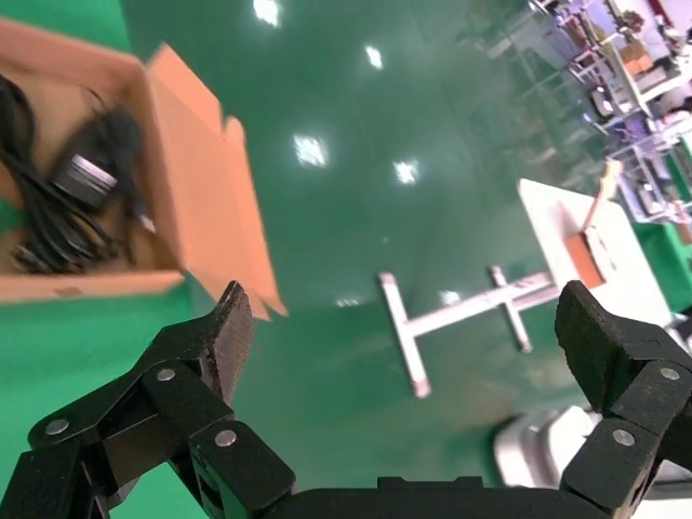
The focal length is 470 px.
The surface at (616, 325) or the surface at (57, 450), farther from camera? The more distant is the surface at (616, 325).
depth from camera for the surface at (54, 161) 455mm.
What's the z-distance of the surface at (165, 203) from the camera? Close to 509mm.
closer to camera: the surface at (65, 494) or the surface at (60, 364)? The surface at (65, 494) is nearer.
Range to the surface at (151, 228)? Roughly 505mm from the viewpoint.
